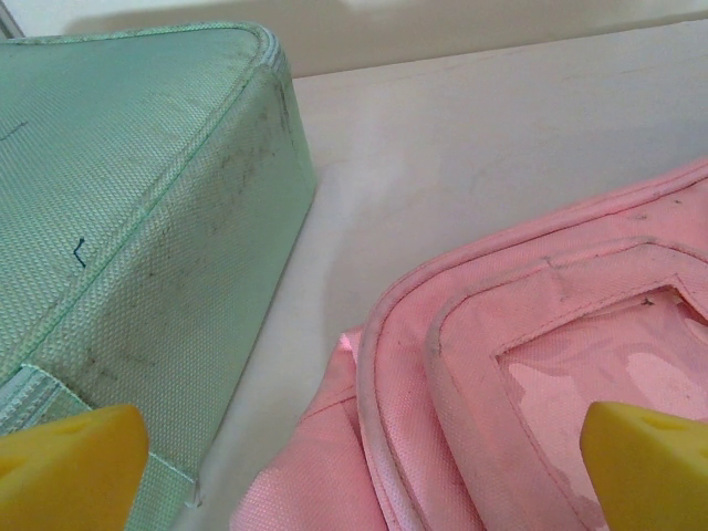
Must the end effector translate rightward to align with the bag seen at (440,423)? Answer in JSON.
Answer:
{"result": true}
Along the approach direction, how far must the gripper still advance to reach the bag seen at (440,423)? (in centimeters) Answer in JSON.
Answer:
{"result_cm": 1.7}
